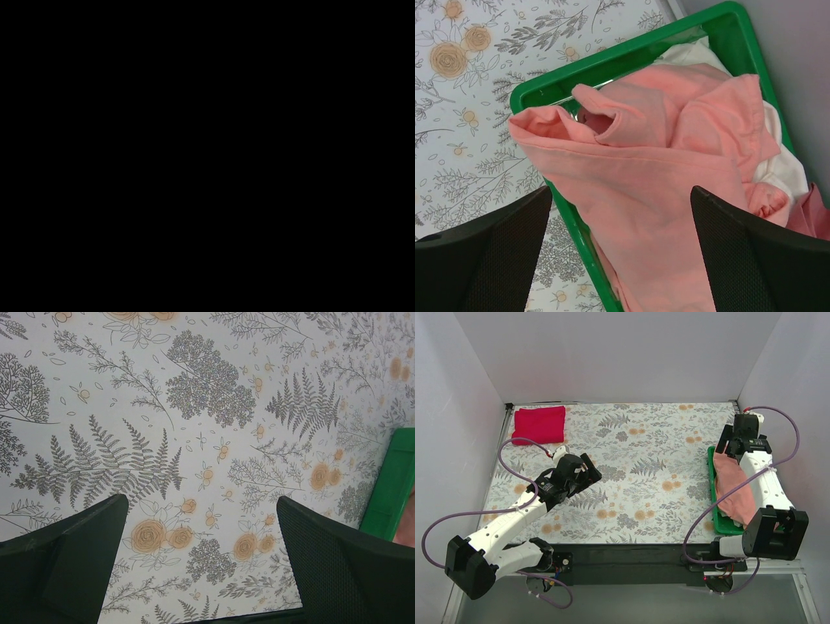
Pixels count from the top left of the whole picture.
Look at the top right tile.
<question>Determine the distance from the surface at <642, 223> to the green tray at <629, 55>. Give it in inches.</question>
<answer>My estimate is 6.3 inches.</answer>
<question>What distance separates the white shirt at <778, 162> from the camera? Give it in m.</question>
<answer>0.253 meters or so.</answer>
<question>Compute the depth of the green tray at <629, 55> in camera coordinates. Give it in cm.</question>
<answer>Close to 25.2 centimeters.</answer>
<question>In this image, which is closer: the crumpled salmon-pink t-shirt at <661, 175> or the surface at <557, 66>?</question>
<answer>Closer: the crumpled salmon-pink t-shirt at <661, 175></answer>
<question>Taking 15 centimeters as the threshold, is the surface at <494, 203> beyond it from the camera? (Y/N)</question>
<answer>Y</answer>
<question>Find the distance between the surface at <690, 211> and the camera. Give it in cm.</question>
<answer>About 18.8 centimeters from the camera.</answer>
